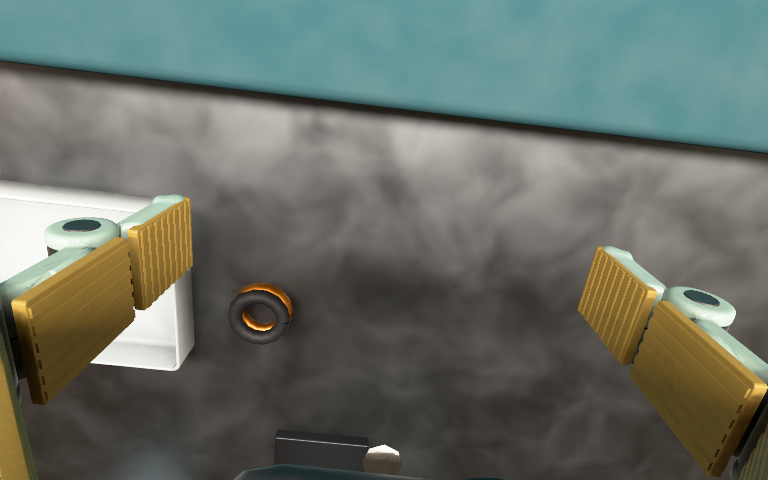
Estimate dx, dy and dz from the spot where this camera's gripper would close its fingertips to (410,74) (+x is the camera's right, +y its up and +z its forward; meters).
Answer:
(0.013, 0.110, 0.081)

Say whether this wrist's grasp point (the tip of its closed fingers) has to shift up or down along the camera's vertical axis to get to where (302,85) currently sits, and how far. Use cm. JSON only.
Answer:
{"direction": "up", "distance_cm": 10.4}

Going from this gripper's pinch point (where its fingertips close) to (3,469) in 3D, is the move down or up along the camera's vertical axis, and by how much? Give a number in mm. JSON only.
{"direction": "down", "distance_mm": 29}

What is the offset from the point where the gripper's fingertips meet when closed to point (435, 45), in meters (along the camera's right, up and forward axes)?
(0.028, 0.125, 0.074)

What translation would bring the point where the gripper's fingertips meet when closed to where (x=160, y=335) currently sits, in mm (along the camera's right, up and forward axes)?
(-200, -78, 199)

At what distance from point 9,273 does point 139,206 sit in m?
0.151

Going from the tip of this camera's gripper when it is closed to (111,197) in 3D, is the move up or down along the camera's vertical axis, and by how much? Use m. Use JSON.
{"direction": "up", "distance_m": 0.038}

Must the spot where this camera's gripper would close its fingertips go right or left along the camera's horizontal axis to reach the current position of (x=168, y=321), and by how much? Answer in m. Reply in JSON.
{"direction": "left", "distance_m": 0.190}

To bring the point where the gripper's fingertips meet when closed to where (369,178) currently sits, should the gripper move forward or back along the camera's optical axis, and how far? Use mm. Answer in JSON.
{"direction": "forward", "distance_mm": 149}

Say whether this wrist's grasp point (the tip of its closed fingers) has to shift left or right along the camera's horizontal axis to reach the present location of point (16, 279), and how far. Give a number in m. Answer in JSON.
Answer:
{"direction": "left", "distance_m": 0.102}

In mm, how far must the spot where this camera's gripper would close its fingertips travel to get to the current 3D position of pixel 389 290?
189

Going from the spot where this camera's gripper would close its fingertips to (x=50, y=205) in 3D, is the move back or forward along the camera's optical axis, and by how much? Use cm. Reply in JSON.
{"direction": "forward", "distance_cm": 15.5}

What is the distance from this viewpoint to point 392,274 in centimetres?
38.5

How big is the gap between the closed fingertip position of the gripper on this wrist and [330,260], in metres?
0.182

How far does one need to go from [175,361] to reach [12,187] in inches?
7.06

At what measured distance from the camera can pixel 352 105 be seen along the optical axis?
0.334 m

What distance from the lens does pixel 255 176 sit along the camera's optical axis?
354 millimetres

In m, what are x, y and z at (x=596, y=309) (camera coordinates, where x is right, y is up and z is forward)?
(0.090, -0.029, 0.194)

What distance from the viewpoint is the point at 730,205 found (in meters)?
0.360

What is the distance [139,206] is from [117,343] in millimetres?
144
